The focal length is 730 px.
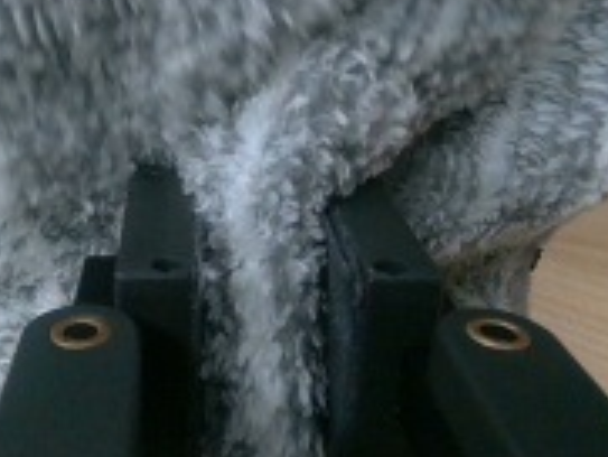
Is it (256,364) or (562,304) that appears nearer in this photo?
(256,364)

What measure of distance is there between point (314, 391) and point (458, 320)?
0.019 meters

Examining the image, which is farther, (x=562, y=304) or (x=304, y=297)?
(x=562, y=304)

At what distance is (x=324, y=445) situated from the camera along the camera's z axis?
0.085m

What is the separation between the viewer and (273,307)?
8.4 centimetres

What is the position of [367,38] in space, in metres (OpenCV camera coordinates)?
(0.007, -0.021, 0.084)

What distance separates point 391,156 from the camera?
0.091 m

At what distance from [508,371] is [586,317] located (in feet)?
0.537

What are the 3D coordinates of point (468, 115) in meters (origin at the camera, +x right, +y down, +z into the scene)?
(0.020, -0.014, 0.096)

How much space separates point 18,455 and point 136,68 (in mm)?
47

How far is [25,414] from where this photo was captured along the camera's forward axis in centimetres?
5.8

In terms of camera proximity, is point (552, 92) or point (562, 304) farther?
point (562, 304)

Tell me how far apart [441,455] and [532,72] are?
4.8cm

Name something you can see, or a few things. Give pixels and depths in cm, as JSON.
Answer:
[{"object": "grey cloth", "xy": [270, 38], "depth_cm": 8.3}]

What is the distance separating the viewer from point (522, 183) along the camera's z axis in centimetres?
9.6

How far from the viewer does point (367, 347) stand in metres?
0.078

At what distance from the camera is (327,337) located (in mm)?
85

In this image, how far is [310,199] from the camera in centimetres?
8.6
